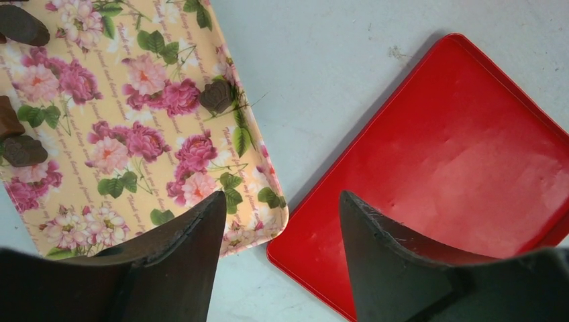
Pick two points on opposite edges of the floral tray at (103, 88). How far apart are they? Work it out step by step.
True span ≈ 19.9 cm
Edges: (26, 129), (256, 126)
Span in the image = √((256 - 26)² + (129 - 126)²) = 230 px
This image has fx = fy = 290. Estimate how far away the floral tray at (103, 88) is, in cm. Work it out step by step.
Depth = focal length × true span / span in the image = 290 × 19.9 / 230 = 25.1 cm
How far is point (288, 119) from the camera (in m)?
0.247
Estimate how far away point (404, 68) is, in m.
0.243
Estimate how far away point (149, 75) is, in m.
0.239
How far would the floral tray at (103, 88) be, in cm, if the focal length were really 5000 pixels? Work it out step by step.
Depth = focal length × true span / span in the image = 5000 × 19.9 / 230 = 432.6 cm
